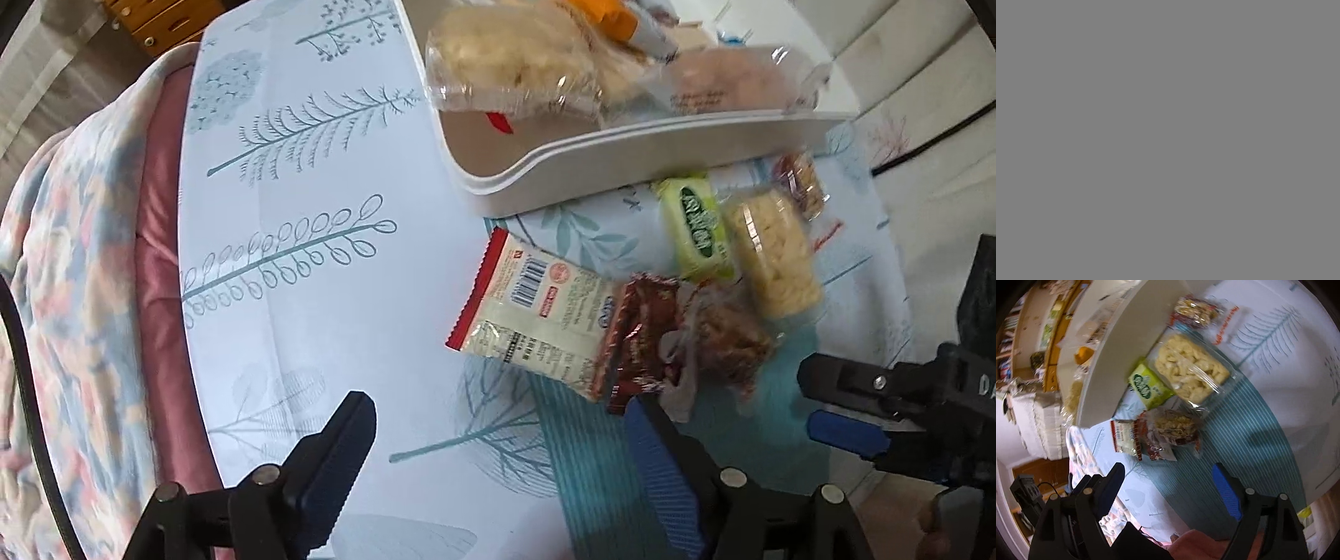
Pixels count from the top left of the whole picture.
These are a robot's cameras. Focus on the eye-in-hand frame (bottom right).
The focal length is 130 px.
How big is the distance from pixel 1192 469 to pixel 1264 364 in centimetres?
16.3

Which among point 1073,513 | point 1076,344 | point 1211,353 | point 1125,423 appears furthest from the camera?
point 1125,423

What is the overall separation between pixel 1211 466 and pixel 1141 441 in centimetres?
11.4

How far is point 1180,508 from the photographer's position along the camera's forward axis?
0.695 feet

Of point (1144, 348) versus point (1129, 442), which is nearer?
point (1144, 348)

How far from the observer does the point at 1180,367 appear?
12.5 cm

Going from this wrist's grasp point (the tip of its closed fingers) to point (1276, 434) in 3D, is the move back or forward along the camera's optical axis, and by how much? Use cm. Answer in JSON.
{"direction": "back", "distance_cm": 2.0}

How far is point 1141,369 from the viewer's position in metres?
0.17

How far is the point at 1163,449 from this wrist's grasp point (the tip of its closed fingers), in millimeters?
57

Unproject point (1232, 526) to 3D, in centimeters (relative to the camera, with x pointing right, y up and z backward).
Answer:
(10.8, -16.7, -15.9)

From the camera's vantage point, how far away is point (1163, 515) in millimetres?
245

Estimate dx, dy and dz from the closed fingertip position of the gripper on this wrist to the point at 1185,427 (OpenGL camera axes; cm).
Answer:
(1.6, 3.8, -1.1)

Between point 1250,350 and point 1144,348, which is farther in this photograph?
point 1144,348

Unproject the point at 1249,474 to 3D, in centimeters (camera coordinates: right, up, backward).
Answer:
(10.1, -5.8, -13.5)

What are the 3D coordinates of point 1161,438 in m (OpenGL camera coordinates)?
(-0.010, -0.014, -0.175)

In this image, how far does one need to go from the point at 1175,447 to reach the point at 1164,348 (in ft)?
0.43

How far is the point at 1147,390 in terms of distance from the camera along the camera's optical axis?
17.0 centimetres

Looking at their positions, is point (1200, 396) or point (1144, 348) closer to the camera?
point (1200, 396)

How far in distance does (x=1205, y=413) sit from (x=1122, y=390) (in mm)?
148

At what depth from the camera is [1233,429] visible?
137 mm

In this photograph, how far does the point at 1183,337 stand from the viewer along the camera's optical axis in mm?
116

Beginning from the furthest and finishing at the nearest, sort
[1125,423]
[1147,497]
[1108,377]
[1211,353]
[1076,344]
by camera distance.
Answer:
[1147,497] → [1125,423] → [1108,377] → [1211,353] → [1076,344]

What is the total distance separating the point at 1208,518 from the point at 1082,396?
0.898ft

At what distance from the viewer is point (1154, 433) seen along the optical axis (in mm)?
180

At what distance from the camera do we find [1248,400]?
12.1cm

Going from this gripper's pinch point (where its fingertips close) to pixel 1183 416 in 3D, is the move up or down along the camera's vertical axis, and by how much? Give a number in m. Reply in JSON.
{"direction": "up", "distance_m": 0.050}

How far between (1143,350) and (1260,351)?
0.15m
